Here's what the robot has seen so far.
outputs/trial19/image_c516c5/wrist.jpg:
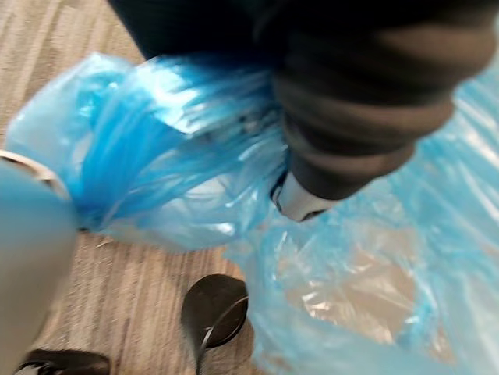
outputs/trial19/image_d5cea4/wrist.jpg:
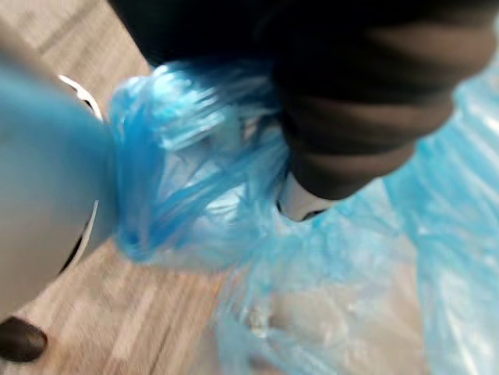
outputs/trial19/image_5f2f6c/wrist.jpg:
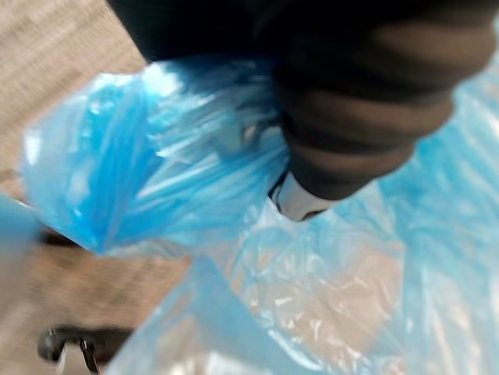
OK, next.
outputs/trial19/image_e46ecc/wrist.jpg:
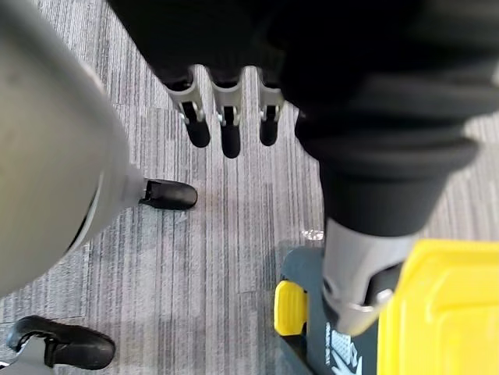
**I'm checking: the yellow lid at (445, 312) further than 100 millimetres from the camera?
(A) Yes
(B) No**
(A)

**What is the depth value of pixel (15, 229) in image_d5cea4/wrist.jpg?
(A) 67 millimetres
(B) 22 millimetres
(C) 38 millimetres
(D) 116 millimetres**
(A)

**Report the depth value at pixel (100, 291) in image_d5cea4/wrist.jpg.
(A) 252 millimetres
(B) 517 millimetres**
(B)

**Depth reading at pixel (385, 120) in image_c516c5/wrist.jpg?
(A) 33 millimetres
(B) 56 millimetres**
(B)

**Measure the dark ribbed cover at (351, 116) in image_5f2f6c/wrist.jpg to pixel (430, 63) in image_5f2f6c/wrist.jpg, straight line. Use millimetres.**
20 millimetres

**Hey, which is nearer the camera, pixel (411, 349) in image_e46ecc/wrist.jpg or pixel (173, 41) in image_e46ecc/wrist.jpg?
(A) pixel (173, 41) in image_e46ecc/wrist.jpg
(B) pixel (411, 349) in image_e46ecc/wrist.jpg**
(A)

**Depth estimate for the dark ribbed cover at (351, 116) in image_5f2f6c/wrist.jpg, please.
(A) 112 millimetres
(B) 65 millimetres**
(B)

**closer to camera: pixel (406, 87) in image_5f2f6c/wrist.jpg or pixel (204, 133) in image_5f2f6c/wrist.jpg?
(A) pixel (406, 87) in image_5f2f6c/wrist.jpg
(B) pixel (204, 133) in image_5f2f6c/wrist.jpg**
(A)

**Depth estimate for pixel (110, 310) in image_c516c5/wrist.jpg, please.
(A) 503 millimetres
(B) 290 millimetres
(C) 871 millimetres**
(A)

